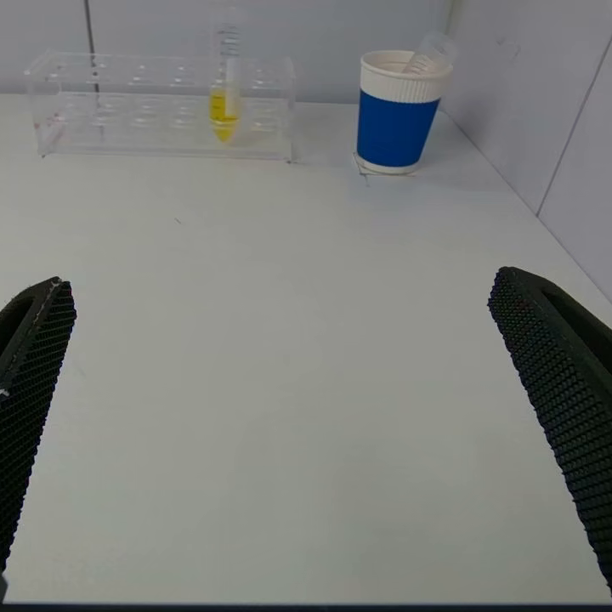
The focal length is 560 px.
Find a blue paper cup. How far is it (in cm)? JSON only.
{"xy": [399, 94], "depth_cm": 45.3}
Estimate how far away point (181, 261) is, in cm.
38.4
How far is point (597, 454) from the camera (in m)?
0.087
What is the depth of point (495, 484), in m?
0.251
